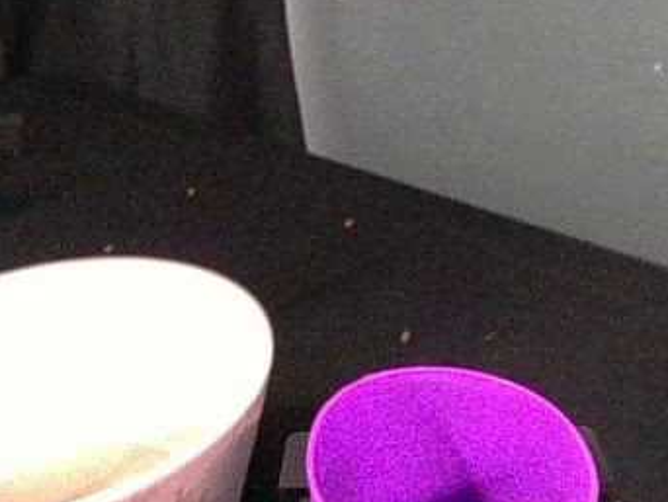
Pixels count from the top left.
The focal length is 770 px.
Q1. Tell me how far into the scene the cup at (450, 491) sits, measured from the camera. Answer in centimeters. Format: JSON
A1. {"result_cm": 16.7}

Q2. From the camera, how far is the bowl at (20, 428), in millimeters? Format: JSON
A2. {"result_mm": 292}

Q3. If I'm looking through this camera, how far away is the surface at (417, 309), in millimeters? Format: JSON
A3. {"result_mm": 404}

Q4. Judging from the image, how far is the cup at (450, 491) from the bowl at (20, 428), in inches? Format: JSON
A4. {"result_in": 7.4}

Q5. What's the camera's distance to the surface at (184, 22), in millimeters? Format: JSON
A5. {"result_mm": 951}

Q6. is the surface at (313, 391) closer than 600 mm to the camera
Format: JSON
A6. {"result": true}

